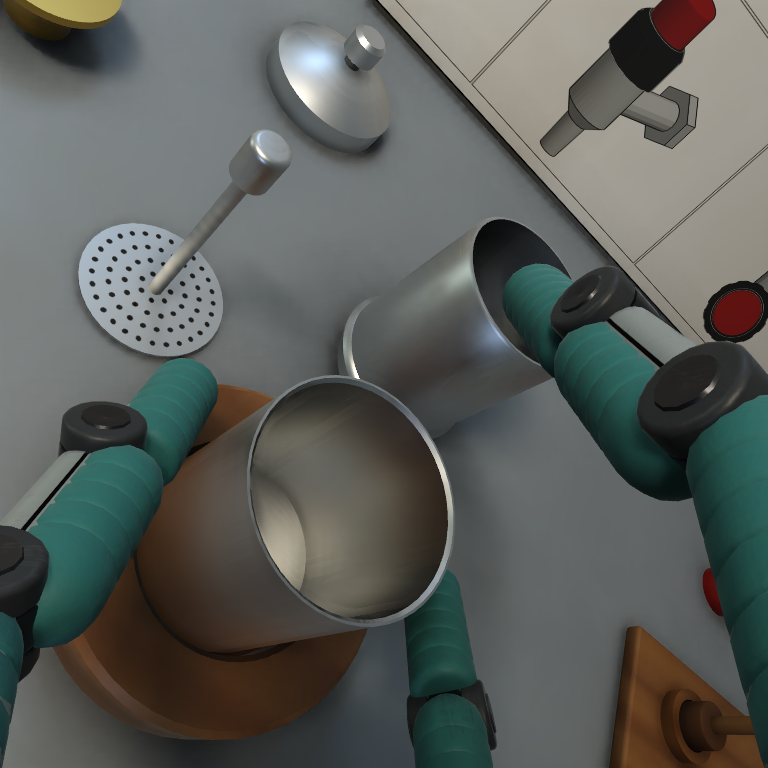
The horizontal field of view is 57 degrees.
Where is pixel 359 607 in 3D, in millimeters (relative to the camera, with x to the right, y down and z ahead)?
(-6, 57, 180)

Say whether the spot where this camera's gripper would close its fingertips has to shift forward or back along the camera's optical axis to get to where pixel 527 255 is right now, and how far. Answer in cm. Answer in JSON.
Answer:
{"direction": "forward", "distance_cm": 9.2}

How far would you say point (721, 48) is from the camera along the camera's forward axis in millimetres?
392

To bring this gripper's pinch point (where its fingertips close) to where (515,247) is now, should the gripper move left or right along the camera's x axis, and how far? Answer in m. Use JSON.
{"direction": "right", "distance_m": 0.048}

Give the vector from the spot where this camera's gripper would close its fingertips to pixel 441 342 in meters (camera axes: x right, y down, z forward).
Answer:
(0.019, -0.030, 0.064)

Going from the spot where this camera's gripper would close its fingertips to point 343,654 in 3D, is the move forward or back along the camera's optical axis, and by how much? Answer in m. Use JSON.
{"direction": "forward", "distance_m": 0.042}

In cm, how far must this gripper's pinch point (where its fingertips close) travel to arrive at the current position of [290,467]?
6.0

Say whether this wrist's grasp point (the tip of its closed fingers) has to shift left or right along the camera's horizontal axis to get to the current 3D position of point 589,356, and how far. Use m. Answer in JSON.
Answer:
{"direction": "right", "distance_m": 0.031}

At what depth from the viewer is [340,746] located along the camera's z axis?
0.719 feet

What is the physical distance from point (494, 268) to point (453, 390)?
0.057 metres

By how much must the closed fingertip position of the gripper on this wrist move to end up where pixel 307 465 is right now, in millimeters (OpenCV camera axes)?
(-23, 9, 47)

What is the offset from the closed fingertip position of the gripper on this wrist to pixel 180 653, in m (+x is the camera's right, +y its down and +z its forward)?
(-0.052, 0.053, 0.014)

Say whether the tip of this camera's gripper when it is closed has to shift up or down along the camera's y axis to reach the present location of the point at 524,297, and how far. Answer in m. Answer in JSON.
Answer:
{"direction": "up", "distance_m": 0.034}

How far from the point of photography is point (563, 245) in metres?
0.420

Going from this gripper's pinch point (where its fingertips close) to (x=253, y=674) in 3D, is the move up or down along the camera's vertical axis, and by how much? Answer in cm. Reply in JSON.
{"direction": "down", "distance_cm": 6.2}

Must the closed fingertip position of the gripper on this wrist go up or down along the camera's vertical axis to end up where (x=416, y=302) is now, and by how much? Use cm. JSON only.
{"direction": "up", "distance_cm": 4.4}

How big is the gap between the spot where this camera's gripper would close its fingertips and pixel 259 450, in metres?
0.060

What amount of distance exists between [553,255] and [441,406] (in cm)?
6.8

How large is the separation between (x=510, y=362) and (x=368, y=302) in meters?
0.078

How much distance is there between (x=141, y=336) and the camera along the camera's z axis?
0.739 ft
